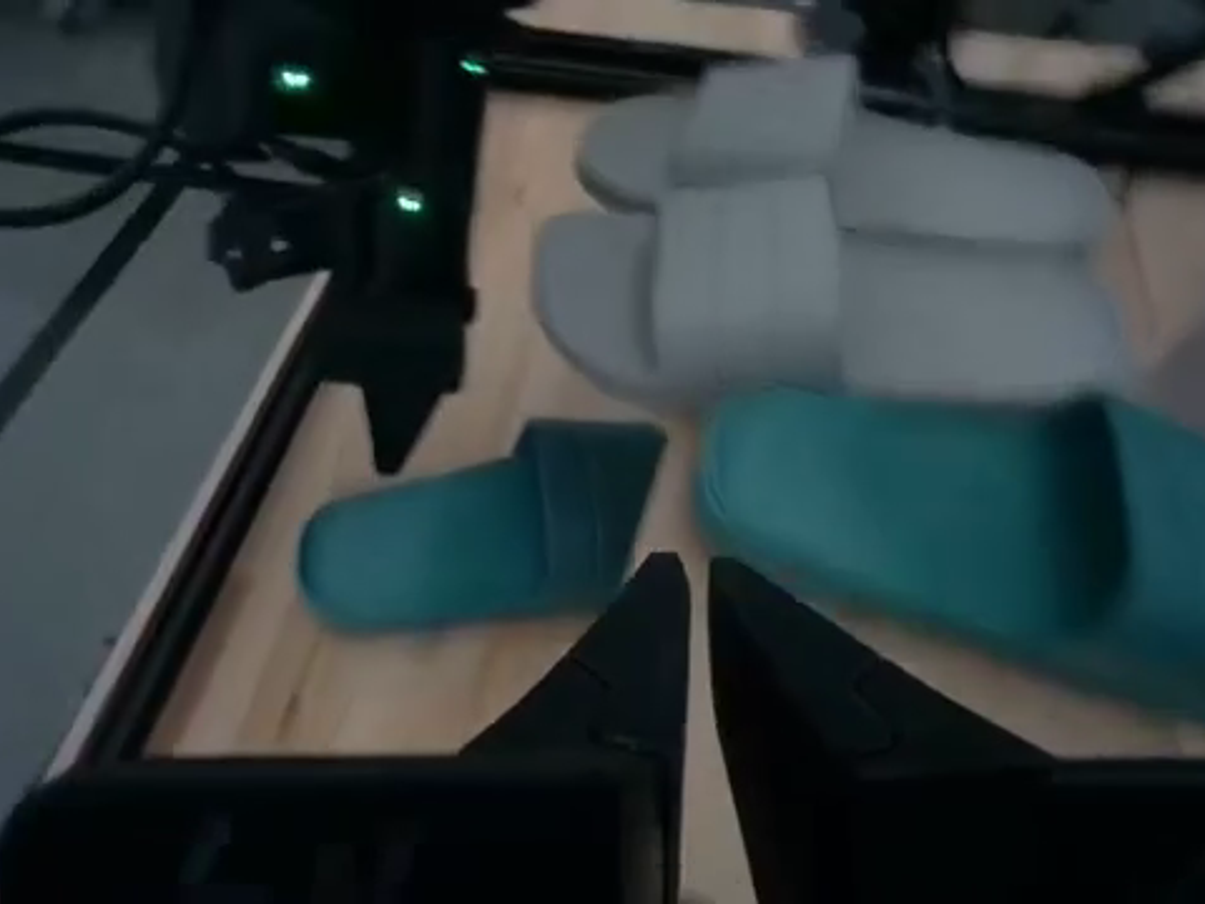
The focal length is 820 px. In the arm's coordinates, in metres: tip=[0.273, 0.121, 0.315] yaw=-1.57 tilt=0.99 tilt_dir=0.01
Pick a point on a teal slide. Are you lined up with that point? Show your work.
Teal slide: pixel (1058, 531)
Where the gripper would land if it went straight down: (664, 850)
Offset right in the picture: about 0.144 m
Offset up in the picture: about 0.103 m
Picture right, in the arm's axes = (cos(yaw), sin(yaw)) = (cos(-1.57), sin(-1.57)) = (0.001, -1.000)
Picture up, in the arm's axes = (-sin(yaw), cos(yaw)) = (1.000, 0.001)
Move = offset right * picture right + offset up * picture up = 0.144 * (0.001, -1.000) + 0.103 * (1.000, 0.001) = (0.103, -0.144) m
Goal = tip + move = (0.273, 0.121) + (0.103, -0.144) = (0.376, -0.023) m
Distance to move = sqrt(0.103^2 + (-0.144)^2) = 0.177 m
Lined up (within 0.02 m)? 0.177 >= 0.02, so no
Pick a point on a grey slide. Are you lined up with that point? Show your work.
Grey slide: pixel (774, 124)
Where the gripper would land if it went straight down: (664, 850)
Offset right in the picture: about 0.059 m
Offset up in the picture: about 0.296 m
Picture right, in the arm's axes = (cos(yaw), sin(yaw)) = (cos(-1.57), sin(-1.57)) = (0.001, -1.000)
Picture up, in the arm's axes = (-sin(yaw), cos(yaw)) = (1.000, 0.001)
Move = offset right * picture right + offset up * picture up = 0.059 * (0.001, -1.000) + 0.296 * (1.000, 0.001) = (0.296, -0.059) m
Goal = tip + move = (0.273, 0.121) + (0.296, -0.059) = (0.569, 0.062) m
Distance to move = sqrt(0.296^2 + (-0.059)^2) = 0.302 m
Lined up (within 0.02 m)? 0.302 >= 0.02, so no
